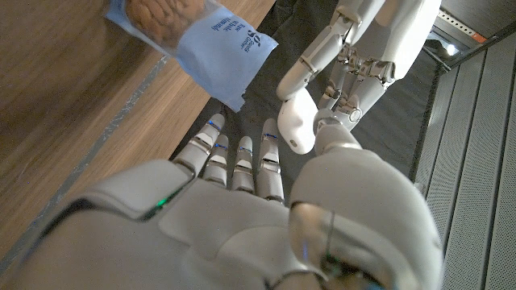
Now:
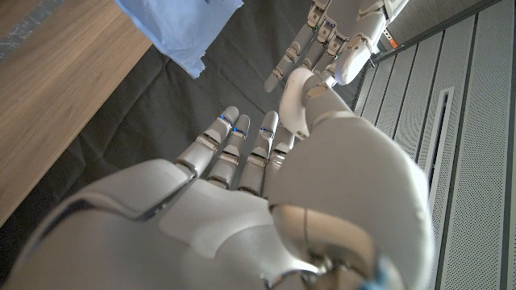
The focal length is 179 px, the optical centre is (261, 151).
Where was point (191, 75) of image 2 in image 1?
[234, 110]
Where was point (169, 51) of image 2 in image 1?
[217, 95]
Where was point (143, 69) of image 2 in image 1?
[207, 112]
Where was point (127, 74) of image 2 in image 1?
[196, 118]
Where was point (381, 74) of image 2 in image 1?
[467, 76]
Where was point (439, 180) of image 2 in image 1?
out of view
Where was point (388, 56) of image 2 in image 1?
[473, 54]
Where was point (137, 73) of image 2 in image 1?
[203, 116]
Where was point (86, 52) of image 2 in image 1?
[169, 106]
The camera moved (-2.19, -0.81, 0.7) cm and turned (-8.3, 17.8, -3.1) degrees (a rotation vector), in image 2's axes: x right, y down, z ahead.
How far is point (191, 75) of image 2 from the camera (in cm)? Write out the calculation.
Same point in image 1: (234, 110)
Lens distortion: small, but non-square pixels can throw off triangulation
Depth by eye ≈ 17.1 cm
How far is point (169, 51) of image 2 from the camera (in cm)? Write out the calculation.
Same point in image 1: (217, 95)
Lens distortion: small, but non-square pixels can throw off triangulation
Depth by eye ≈ 16.7 cm
